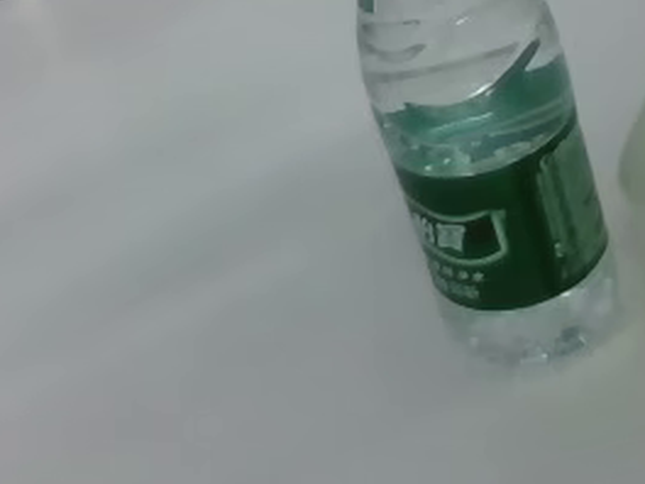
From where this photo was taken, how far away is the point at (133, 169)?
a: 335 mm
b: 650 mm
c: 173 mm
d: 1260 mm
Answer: b
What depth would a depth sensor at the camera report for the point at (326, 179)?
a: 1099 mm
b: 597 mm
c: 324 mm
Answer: b
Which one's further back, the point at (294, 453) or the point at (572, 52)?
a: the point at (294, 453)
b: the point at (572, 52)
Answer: b
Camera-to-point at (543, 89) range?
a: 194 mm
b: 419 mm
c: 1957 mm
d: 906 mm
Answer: b
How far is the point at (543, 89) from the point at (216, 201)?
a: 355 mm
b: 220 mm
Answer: b
